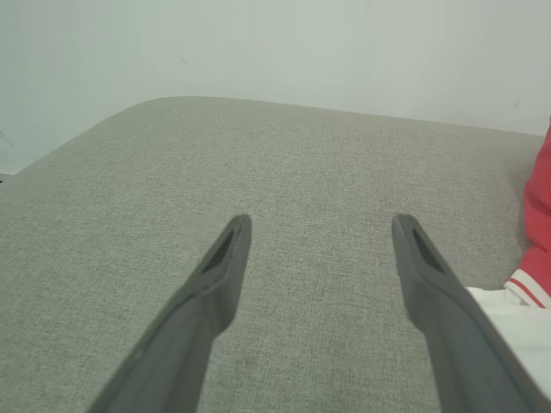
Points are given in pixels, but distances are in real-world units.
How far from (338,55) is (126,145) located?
376 mm

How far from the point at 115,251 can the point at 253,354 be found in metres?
0.13

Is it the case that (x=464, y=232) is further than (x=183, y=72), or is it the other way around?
(x=183, y=72)

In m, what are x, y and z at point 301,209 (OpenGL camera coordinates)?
(0.021, -0.002, -0.277)

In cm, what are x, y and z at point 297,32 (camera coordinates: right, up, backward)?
(3.6, 28.8, -57.6)

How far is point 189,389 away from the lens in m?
0.07

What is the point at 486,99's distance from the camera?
22.01 inches

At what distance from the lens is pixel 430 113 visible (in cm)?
59.1

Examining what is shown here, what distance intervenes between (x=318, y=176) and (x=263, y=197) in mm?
56

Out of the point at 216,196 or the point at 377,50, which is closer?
the point at 216,196

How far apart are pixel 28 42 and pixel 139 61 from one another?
219 mm

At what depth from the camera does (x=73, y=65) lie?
27.22 inches

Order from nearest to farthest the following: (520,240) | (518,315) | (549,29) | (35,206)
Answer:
(518,315) → (520,240) → (35,206) → (549,29)

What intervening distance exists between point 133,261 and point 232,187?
0.329 feet

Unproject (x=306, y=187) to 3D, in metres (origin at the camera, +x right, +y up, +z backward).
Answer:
(0.027, 0.016, -0.300)

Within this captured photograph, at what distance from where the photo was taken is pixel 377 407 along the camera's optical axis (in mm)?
166

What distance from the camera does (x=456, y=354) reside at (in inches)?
2.53

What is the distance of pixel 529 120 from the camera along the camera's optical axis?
0.56 m

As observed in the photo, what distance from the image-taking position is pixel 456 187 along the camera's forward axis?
0.29 metres

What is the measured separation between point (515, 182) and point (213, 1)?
1.739 feet

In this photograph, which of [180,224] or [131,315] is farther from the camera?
[180,224]

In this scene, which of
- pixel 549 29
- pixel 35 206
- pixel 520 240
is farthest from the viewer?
pixel 549 29

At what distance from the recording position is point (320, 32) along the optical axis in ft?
1.87
